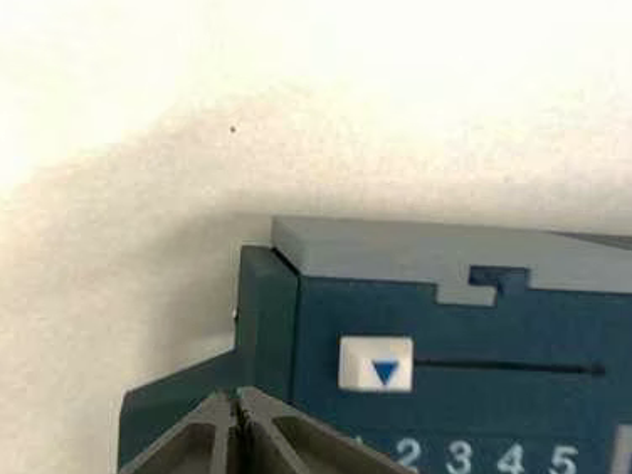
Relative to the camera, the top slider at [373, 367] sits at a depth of 20.1cm.
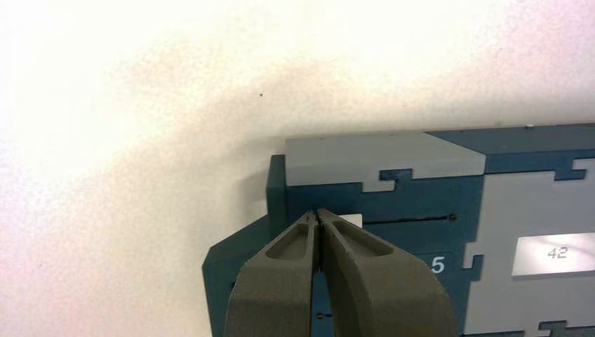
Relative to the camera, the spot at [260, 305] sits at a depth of 7.0cm.
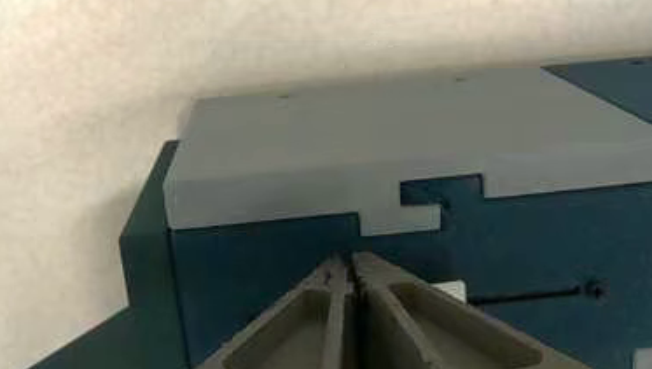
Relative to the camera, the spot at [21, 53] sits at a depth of 22.1cm.
